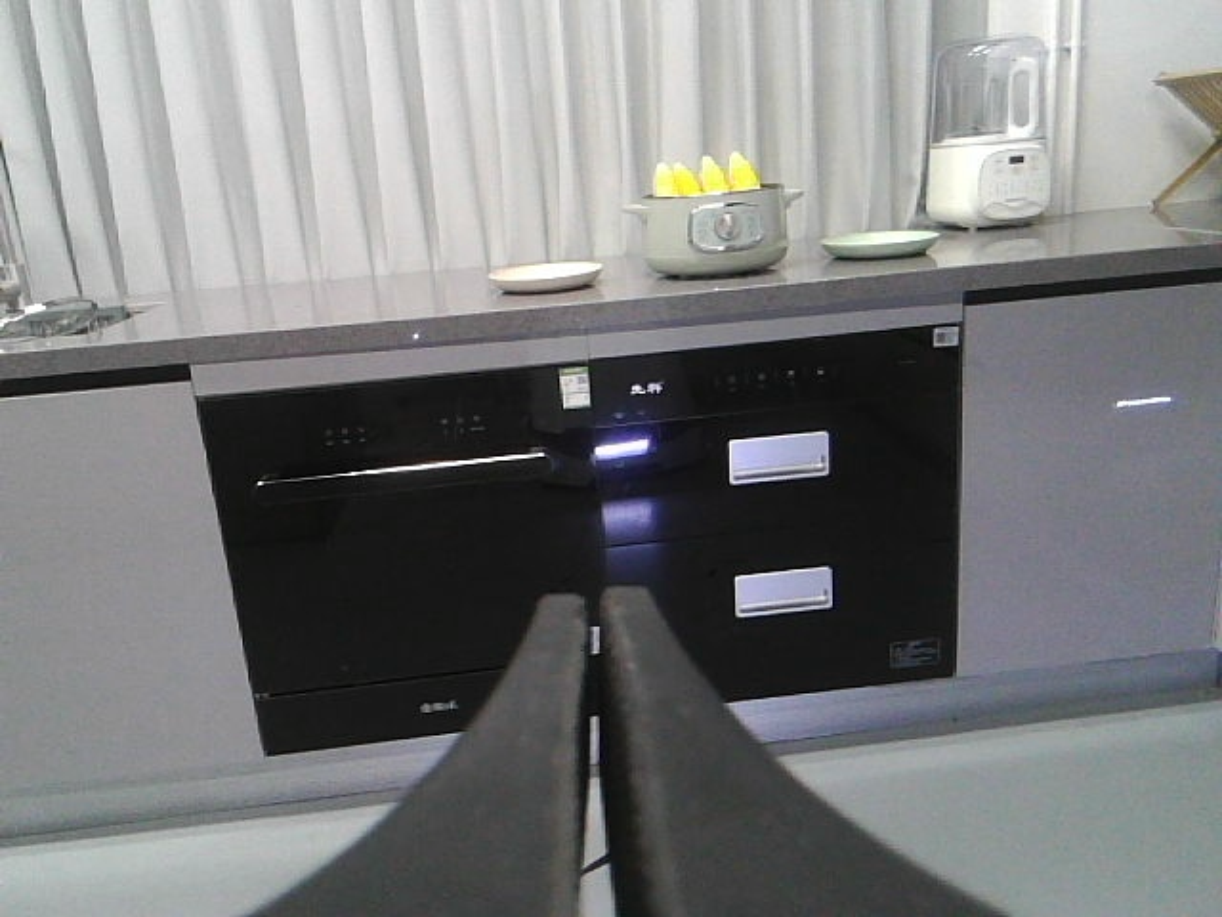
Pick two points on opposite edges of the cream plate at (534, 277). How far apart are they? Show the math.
Actual size ≈ 18.2 cm
Endpoints: (489, 277), (596, 277)
Apparent size = 596 − 489 = 107 px
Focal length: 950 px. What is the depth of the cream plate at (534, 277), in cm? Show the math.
Distance = focal length × actual size ÷ apparent size = 950 × 18.2 ÷ 107 = 161.6 cm
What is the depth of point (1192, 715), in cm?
168.4
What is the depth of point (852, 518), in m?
1.54
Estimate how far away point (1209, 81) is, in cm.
183.2
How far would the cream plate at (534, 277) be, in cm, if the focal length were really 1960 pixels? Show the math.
Distance = focal length × actual size ÷ apparent size = 1960 × 18.2 ÷ 107 = 333.4 cm
